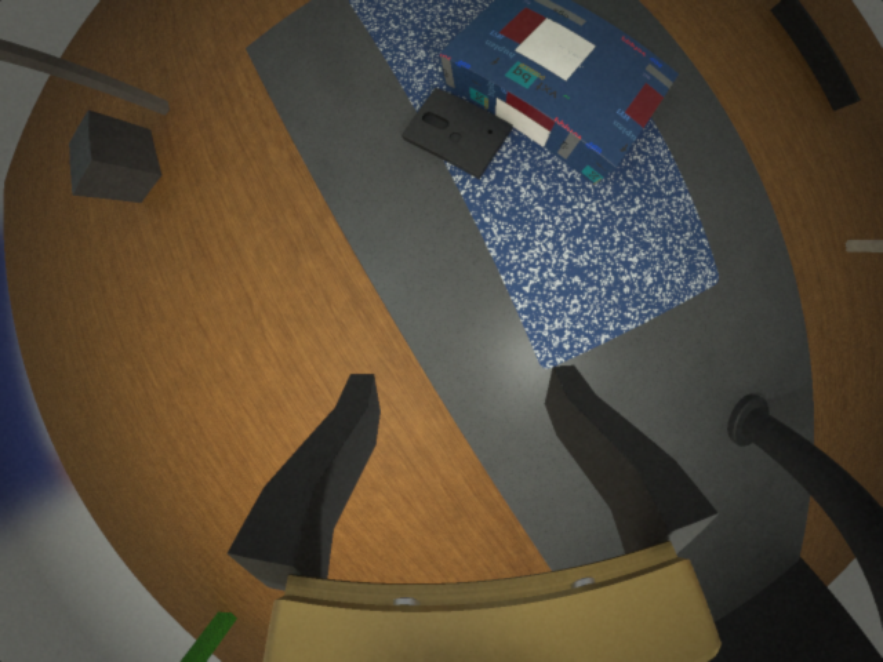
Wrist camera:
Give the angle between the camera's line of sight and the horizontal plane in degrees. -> About 78°.
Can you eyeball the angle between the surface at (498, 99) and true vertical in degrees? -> About 0°.
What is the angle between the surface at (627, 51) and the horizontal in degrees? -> About 0°.
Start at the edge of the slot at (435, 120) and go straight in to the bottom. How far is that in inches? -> About 0.4 in.
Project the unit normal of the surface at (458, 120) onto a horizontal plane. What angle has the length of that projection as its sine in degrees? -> About 0°.
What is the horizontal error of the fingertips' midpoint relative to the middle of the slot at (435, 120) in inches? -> About 9.6 in.
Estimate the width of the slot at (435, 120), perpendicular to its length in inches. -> About 0.7 in.
